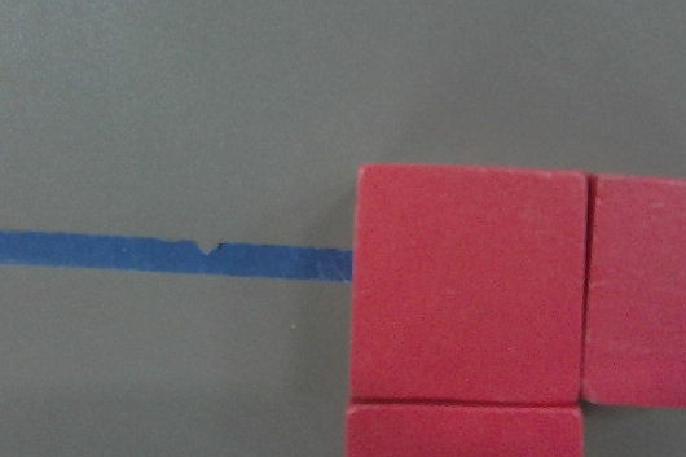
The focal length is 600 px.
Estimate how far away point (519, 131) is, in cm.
18.0
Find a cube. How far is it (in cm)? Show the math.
Pixel: (416, 455)
Endpoints: (347, 455), (581, 455)
Span in the image = 581 − 347 = 234 px
Physical span ≈ 5.2 cm
Distance from the camera = focal length × physical span ÷ span in the image = 600 × 5.2 ÷ 234 = 13.3 cm
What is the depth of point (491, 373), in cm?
13.4
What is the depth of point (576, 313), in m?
0.134
